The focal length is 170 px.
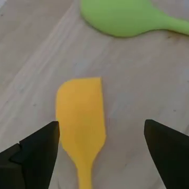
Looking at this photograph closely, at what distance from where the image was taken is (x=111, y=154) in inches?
5.36

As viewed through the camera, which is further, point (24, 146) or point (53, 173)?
point (53, 173)

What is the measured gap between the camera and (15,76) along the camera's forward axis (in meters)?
0.14

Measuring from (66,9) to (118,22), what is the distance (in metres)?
0.04

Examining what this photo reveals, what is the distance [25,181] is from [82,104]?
8.2 cm

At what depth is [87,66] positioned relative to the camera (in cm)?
14.1

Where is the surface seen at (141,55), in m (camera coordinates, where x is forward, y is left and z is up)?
(0.144, -0.039, 0.032)

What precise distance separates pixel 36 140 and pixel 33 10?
4.63 inches

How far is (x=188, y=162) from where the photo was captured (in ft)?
0.23

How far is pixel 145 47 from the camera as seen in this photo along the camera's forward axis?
14.5 centimetres

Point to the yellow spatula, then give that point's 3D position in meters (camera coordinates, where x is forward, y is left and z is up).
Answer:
[81,118], at (0.136, 0.011, -0.019)

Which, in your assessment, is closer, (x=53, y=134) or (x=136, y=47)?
(x=53, y=134)

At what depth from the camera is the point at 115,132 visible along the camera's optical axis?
0.452ft

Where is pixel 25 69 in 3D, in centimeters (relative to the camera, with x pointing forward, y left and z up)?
(13.8, 5.8, 2.1)

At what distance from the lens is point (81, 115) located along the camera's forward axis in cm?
13.6

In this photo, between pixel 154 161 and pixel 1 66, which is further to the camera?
pixel 1 66

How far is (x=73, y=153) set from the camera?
0.13 metres
